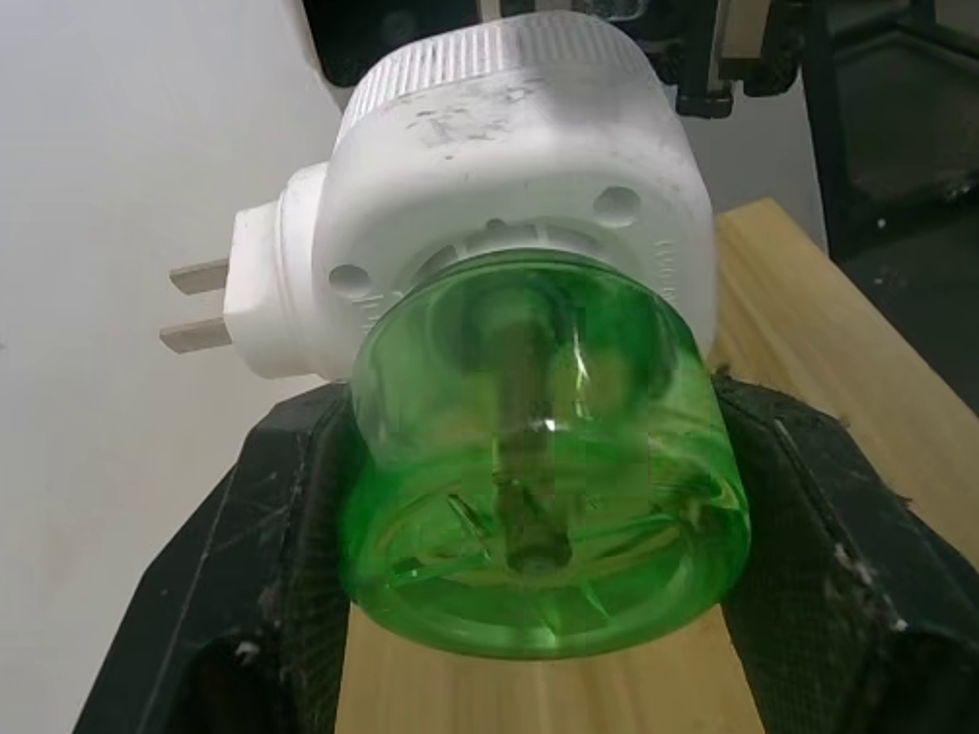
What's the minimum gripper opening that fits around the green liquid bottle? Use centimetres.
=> 3.6
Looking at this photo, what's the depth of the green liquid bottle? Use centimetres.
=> 7.4
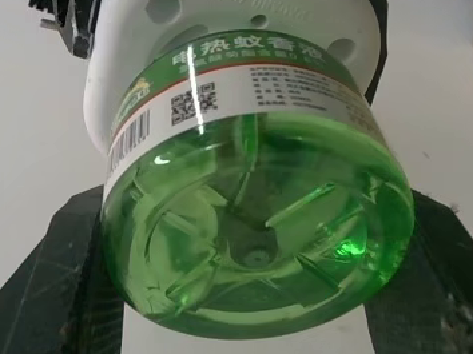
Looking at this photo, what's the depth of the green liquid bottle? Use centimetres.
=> 7.0
